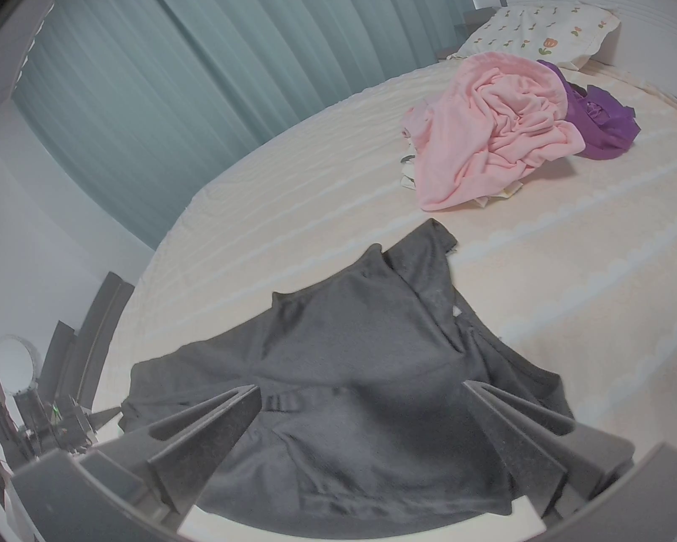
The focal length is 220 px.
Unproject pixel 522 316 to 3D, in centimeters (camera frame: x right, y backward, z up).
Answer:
(13.5, -12.6, -3.3)

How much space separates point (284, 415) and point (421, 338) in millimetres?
129

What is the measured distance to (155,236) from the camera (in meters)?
1.868

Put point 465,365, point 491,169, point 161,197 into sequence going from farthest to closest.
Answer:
point 161,197 → point 491,169 → point 465,365

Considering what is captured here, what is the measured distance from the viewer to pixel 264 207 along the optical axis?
17.87 inches

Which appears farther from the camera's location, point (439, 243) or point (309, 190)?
point (309, 190)

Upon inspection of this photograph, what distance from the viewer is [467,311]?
0.147m

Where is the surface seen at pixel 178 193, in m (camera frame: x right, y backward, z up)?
(-1.340, -1.552, 0.650)

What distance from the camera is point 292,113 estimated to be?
3.894 feet

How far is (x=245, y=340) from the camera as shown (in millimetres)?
234

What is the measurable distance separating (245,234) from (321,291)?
27.7 centimetres

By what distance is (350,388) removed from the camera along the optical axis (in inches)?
5.88

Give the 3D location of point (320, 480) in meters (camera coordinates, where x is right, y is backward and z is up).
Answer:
(-0.014, -0.108, -0.137)

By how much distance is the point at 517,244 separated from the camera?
15.7cm

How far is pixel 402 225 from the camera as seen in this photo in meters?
0.236

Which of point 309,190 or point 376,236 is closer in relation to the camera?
point 376,236

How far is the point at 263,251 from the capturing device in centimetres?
34.4

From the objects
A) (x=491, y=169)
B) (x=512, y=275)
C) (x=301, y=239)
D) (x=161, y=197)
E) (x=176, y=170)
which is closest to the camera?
(x=512, y=275)

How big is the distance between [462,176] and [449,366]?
0.572 ft

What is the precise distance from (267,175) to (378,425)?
0.662 meters

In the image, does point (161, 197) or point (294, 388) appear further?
point (161, 197)

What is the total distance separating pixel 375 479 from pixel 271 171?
0.697 metres

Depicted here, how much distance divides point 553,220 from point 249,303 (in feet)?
1.195
